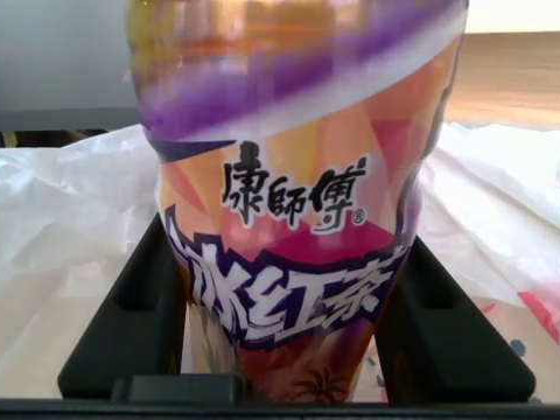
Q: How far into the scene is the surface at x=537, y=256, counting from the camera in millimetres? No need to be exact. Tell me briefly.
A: Its depth is about 163 mm.
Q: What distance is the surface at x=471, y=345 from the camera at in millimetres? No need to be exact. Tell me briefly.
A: Around 74 mm.
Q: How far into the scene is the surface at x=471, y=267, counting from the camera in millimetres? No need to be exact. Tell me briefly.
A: Approximately 170 mm.
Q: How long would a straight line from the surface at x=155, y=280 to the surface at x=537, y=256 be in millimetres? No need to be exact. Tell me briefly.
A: Estimated: 153 mm.
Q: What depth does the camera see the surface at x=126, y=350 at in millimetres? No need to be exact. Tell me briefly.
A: The surface at x=126, y=350 sits about 67 mm away.
